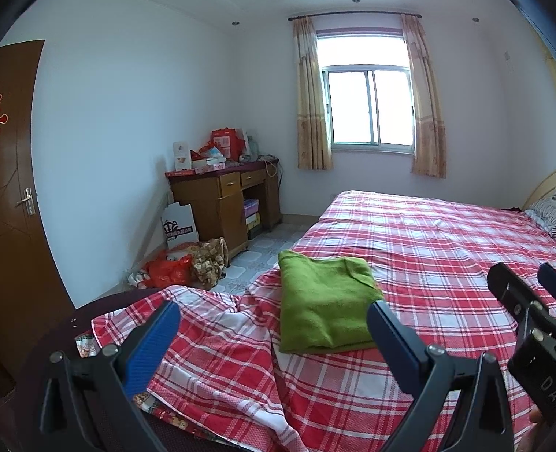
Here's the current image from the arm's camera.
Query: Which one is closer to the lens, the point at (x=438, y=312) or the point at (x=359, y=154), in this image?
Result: point at (x=438, y=312)
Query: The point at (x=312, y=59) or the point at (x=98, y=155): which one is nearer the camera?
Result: point at (x=98, y=155)
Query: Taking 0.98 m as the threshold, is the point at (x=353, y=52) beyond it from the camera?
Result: yes
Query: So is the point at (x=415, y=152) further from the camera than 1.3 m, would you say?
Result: yes
